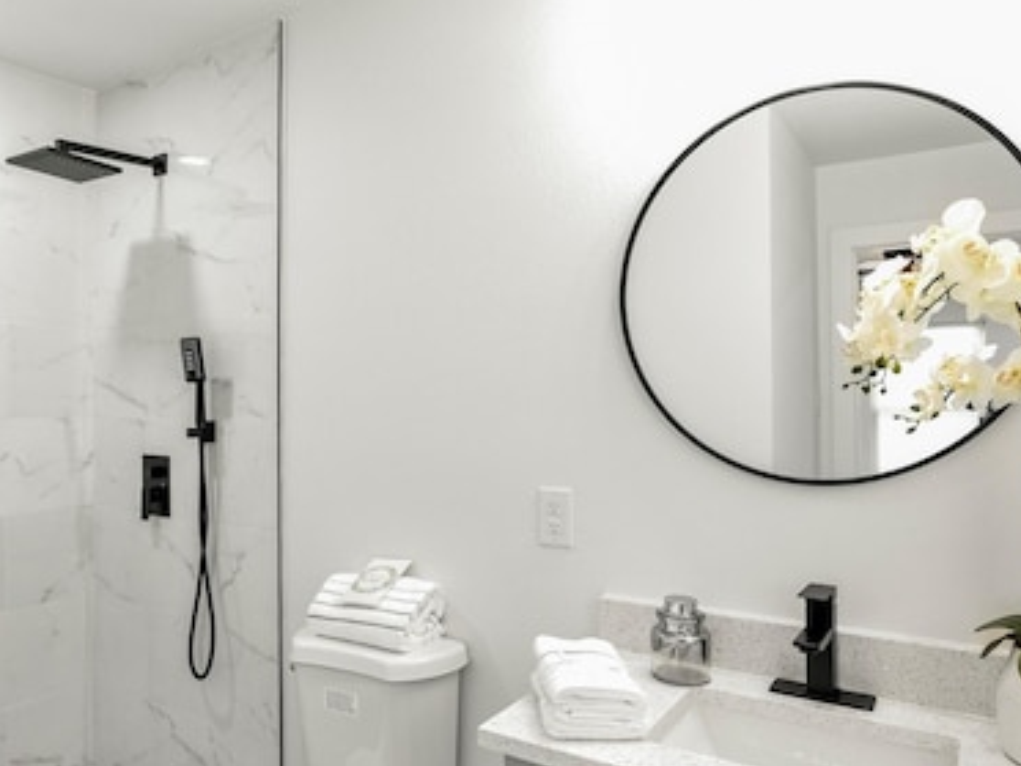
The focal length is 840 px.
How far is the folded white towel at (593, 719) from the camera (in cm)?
131.0
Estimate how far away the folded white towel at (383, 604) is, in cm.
193.7
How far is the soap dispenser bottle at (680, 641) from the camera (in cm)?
158.4
